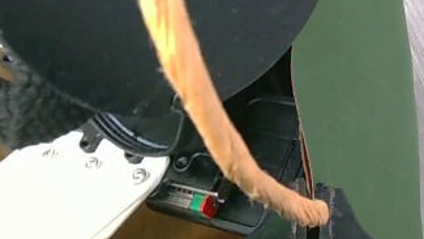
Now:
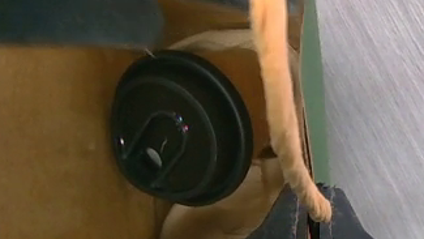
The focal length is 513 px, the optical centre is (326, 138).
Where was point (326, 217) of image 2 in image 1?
on the gripper
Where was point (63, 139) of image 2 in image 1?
hidden
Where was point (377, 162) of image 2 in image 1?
out of view
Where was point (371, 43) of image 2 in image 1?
out of view
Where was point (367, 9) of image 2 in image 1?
out of view
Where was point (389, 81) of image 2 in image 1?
out of view
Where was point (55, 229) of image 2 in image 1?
out of view
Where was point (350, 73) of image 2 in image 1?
out of view
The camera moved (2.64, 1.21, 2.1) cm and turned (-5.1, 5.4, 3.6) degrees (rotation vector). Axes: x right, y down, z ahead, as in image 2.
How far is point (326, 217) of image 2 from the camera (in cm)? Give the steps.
In image 1: it moves with the camera, so can't triangulate
Depth by eye ≈ 11.3 cm
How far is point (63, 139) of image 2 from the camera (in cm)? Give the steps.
In image 1: hidden, so can't triangulate
Depth by eye ≈ 24.4 cm
